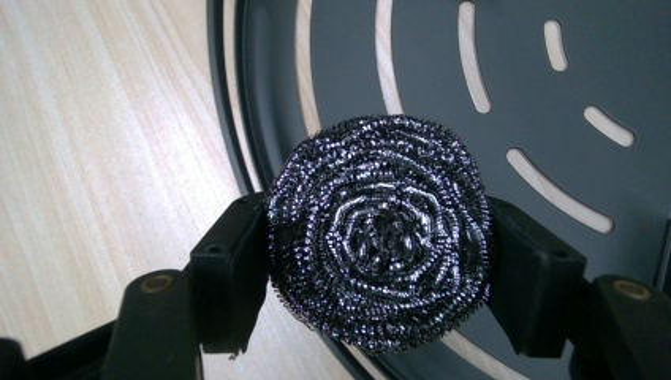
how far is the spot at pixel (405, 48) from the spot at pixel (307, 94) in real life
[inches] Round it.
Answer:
2 in
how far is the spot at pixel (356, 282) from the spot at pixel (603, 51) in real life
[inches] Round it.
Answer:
7 in
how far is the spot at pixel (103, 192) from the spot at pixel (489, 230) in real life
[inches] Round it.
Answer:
7 in
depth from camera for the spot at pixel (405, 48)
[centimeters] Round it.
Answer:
17 cm
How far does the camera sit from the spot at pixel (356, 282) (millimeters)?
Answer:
64 mm
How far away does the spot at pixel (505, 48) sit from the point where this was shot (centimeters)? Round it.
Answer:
16 cm
